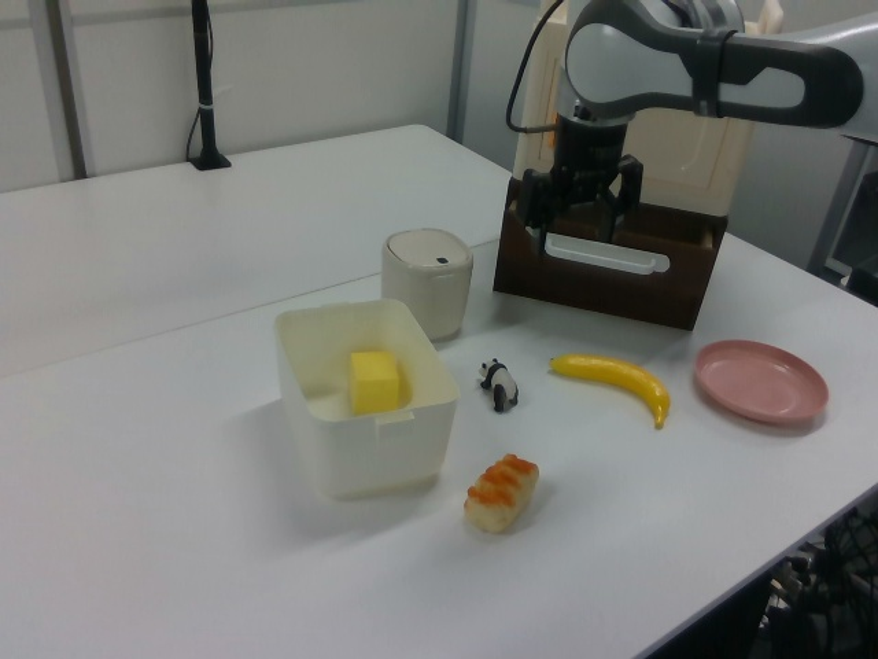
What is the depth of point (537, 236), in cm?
97.2
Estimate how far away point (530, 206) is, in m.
0.94
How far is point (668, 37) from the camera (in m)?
0.68
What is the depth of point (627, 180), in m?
0.98
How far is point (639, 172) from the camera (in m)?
0.96
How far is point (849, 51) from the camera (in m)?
0.60
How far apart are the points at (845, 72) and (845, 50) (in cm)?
1.7
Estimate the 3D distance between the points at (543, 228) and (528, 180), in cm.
6.2
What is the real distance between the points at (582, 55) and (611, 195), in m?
0.26
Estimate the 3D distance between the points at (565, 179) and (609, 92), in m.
0.21
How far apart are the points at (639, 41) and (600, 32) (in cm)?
3.7
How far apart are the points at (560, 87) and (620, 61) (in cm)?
18.4
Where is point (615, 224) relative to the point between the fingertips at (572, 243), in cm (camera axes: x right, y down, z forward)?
4.9, -2.2, -0.8
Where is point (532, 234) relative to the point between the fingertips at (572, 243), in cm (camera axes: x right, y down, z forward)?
-5.1, -0.8, -3.0
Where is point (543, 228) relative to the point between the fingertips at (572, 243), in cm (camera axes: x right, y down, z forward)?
-4.0, -1.3, -4.4
